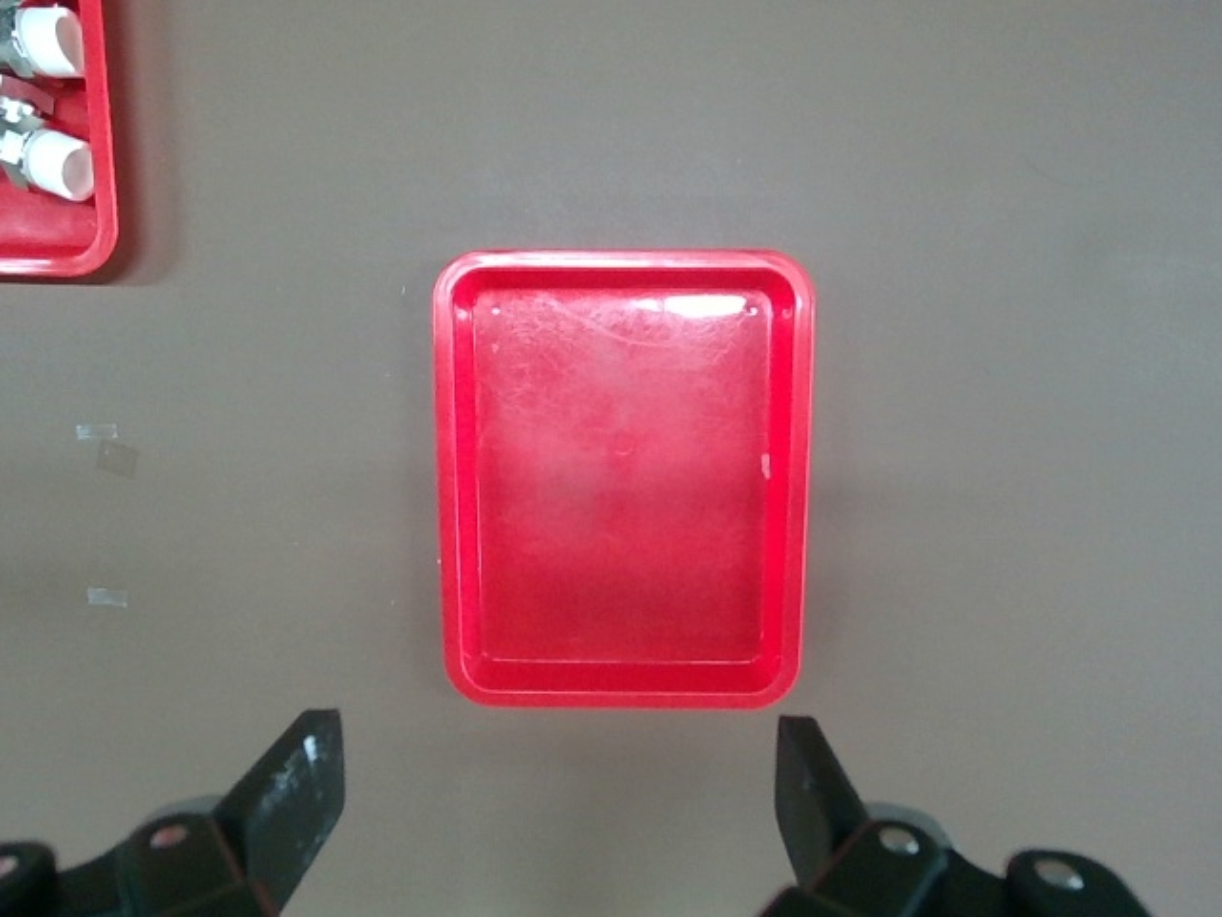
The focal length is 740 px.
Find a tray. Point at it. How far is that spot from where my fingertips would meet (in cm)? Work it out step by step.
Where the fingertips would meet: pixel (567, 730), depth ≈ 16.4 cm
Tray: pixel (625, 390), depth ≈ 55.0 cm
Ahead = object depth - fingertip depth = 55.0 - 16.4 = 38.6 cm
Right of the fingertips ≈ 1.8 cm
Down from the fingertips ≈ -11.2 cm
Distance = √(ahead² + right² + down²) = √(38.6² + 1.8² + (-11.2)²) = 40.2 cm
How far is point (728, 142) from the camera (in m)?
0.524
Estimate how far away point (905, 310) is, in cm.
53.8
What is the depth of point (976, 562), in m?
0.564
